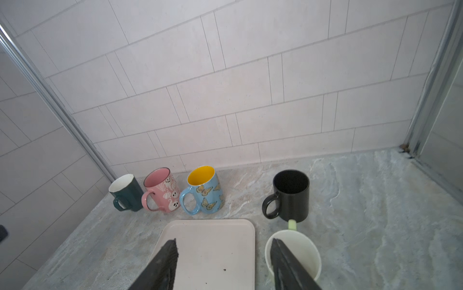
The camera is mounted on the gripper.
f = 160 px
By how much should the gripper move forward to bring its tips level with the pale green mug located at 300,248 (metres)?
0.118 metres
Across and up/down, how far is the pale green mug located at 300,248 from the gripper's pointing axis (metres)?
0.136 metres right; 0.169 metres down
